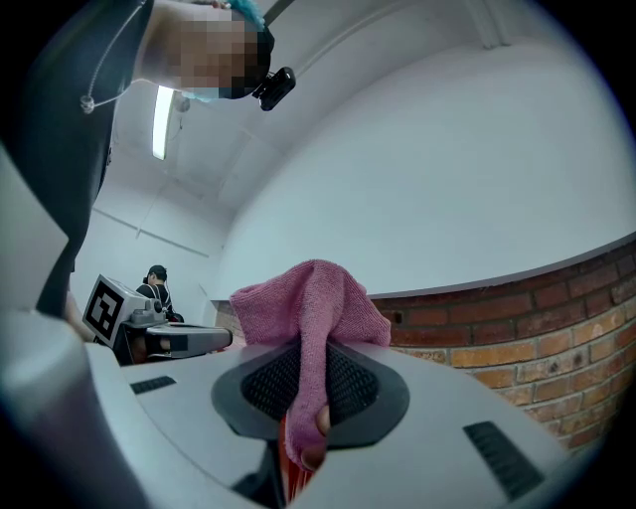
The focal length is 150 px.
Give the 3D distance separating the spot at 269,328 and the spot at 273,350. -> roughly 1.8 cm
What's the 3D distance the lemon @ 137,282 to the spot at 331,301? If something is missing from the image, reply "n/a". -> n/a
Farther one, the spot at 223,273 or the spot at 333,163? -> the spot at 223,273
